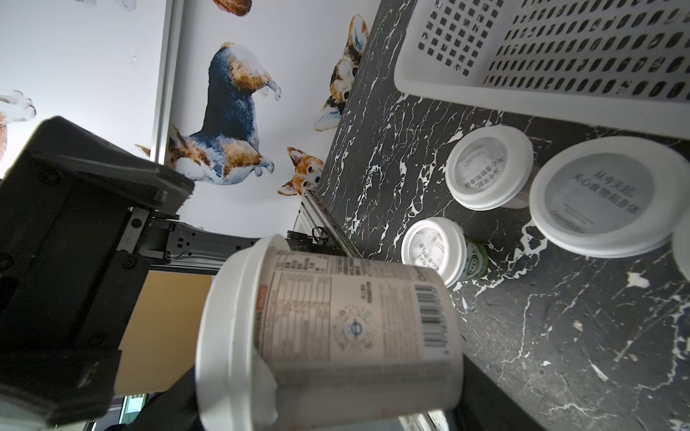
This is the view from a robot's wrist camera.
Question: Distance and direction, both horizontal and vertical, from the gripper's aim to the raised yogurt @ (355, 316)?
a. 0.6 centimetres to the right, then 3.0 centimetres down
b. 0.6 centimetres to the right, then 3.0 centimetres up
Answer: b. 0.6 centimetres to the right, then 3.0 centimetres up

